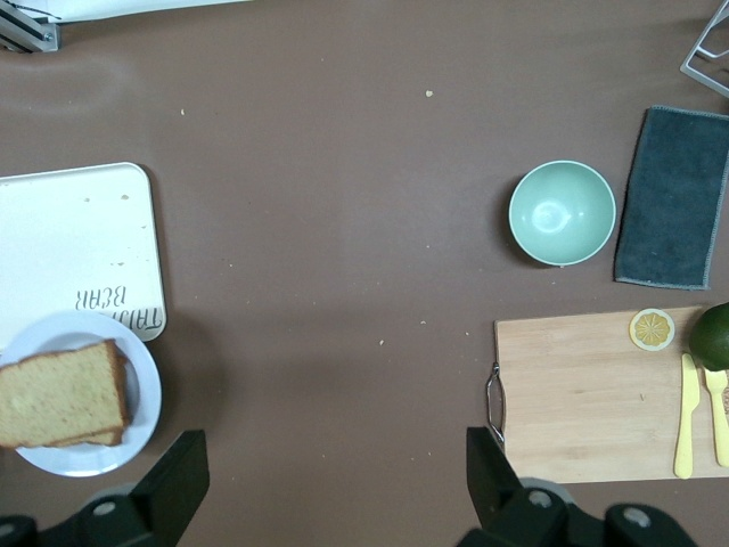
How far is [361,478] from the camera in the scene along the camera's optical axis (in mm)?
652

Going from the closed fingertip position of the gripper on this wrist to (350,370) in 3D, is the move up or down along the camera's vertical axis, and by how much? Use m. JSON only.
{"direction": "down", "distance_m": 0.080}

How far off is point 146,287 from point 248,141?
0.266m

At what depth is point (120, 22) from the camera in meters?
0.643

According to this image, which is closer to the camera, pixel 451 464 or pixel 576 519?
pixel 576 519

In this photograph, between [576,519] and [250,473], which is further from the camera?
[250,473]

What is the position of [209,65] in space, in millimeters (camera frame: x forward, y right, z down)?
(637, -230, -305)

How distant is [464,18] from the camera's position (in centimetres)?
60.7

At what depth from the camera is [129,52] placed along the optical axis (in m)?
0.645

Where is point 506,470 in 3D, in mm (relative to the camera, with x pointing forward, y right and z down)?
(119, 38, 53)

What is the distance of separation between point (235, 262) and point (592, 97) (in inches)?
21.86

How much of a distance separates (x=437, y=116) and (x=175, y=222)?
1.350 feet

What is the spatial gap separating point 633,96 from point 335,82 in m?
0.412

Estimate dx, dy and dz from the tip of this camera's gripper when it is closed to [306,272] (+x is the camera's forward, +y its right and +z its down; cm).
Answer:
(47.8, -7.6, -6.3)

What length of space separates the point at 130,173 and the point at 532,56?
1.973 feet

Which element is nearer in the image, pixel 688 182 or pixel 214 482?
pixel 688 182

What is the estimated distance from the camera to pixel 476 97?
61.2 centimetres

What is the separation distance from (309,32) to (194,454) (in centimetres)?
63.1

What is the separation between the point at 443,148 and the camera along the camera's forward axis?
0.619 m

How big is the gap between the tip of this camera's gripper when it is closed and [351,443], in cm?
52.2

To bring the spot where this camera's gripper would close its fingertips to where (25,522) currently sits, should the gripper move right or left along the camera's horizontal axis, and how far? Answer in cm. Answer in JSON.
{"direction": "left", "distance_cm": 6.6}

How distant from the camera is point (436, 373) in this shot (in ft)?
2.085

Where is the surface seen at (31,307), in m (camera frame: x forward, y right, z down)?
(0.672, -0.517, 0.049)

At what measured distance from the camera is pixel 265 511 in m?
0.666

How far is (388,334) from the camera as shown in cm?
63.8
